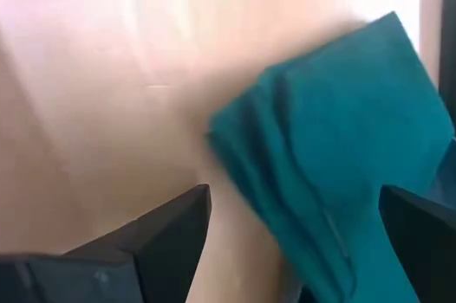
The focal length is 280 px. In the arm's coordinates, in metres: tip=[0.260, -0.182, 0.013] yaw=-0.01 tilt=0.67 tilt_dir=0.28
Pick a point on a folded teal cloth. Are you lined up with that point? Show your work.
Folded teal cloth: pixel (335, 164)
Going straight down, the gripper lands at: (266, 192)
Error right in the picture ≈ 0.032 m
Error up in the picture ≈ 0.009 m
Picture right, in the arm's axes = (cos(yaw), sin(yaw)) = (cos(-0.01), sin(-0.01)) = (1.000, -0.010)
Picture up, in the arm's axes = (-sin(yaw), cos(yaw)) = (0.010, 1.000)
Move = error right × picture right + error up × picture up = 0.032 × (1.000, -0.010) + 0.009 × (0.010, 1.000) = (0.032, 0.009) m
Goal = tip + move = (0.260, -0.182) + (0.032, 0.009) = (0.292, -0.173) m
Length of the move = √(0.032² + 0.009²) = 0.033 m
Lined up (within 0.02 m)? 0.033 ≥ 0.02, so no
